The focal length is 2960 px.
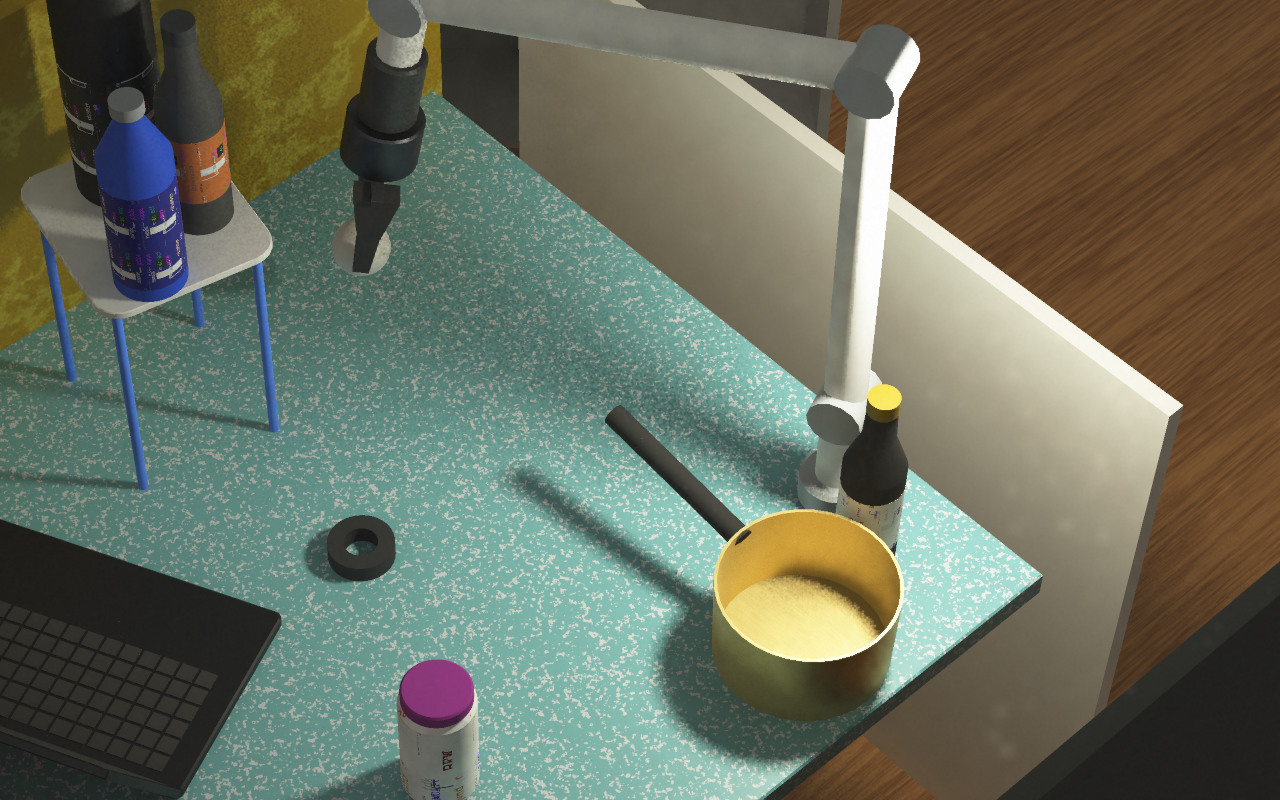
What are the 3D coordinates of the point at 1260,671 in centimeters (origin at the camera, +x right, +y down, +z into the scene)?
(48.2, 21.1, 229.9)

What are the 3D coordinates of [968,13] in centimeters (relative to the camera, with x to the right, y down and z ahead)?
(48.2, -56.7, 434.5)

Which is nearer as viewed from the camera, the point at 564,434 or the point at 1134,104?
the point at 564,434

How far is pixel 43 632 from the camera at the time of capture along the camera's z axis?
8.806ft

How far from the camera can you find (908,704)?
3389 mm

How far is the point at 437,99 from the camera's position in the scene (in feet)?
10.389

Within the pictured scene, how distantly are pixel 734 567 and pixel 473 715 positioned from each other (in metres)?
0.319

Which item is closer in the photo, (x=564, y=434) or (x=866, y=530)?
(x=866, y=530)

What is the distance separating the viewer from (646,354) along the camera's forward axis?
2.938 metres

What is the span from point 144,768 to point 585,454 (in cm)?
53.5

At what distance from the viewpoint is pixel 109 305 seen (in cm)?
260.9

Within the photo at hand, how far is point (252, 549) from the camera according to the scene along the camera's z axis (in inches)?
108.94

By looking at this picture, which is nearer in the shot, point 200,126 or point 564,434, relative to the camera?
point 200,126

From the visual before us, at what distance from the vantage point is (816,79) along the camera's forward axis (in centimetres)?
242.5

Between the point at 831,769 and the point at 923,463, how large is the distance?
53.6 cm

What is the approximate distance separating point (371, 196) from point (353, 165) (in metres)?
0.034

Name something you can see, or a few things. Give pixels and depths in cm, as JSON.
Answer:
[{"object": "jar", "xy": [438, 731], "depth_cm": 249.7}]

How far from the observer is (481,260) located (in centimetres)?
301.5
